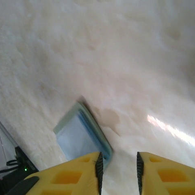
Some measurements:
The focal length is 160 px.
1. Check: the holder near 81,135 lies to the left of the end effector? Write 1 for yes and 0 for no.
1
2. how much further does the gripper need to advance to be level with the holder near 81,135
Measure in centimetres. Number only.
9.4
